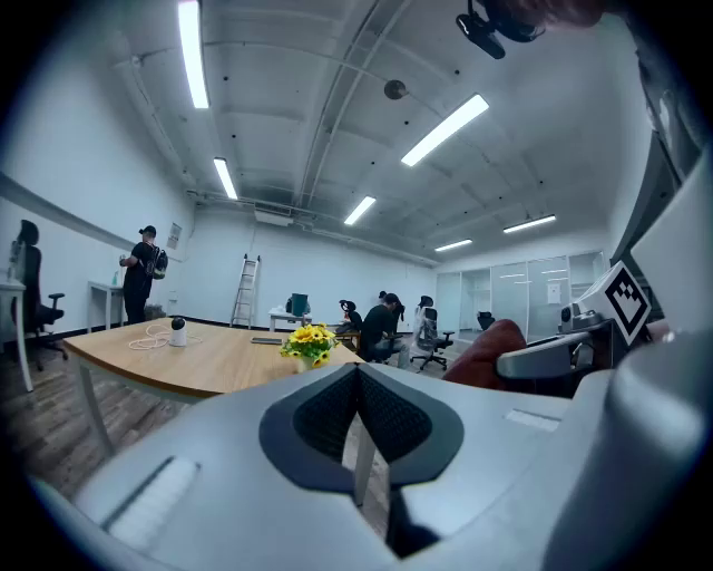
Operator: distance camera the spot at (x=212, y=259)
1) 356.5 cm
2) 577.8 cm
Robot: 1)
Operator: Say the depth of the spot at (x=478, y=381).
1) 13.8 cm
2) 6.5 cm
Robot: 1)
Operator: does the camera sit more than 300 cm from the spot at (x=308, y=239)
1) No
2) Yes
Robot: 2)
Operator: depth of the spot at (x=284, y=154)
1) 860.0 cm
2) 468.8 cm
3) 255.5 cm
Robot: 3)
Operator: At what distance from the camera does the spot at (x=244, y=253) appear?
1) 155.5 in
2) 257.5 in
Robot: 1)
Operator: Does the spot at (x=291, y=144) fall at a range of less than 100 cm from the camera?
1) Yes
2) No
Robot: 2)
